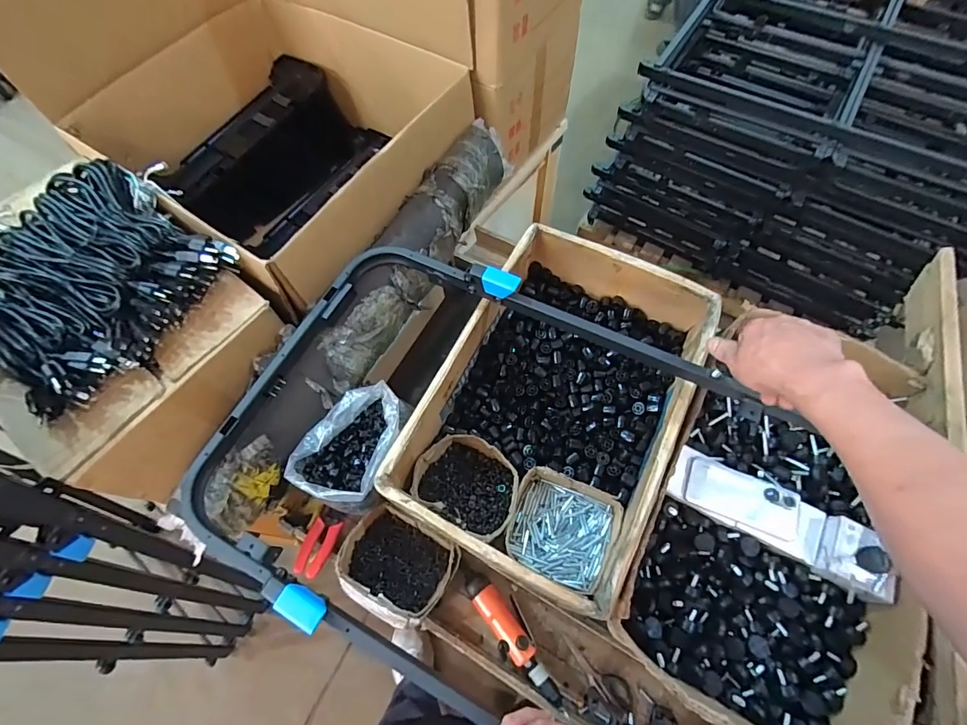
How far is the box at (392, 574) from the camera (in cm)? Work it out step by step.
Edge pixels: (343, 541), (440, 599)
Real size across the line of sight ~ 17.7 cm
Size in pixels = sqrt((440 - 343)**2 + (599 - 541)**2) = 113 px
Focal length ~ 440 px
Distance = focal length * real size / size in pixels = 440 * 17.7 / 113 = 68.9 cm
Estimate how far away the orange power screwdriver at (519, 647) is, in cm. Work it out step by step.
Edge pixels: (472, 569), (550, 704)
Real size across the line of sight ~ 24.2 cm
Size in pixels = sqrt((550 - 472)**2 + (704 - 569)**2) = 156 px
Distance = focal length * real size / size in pixels = 440 * 24.2 / 156 = 68.3 cm
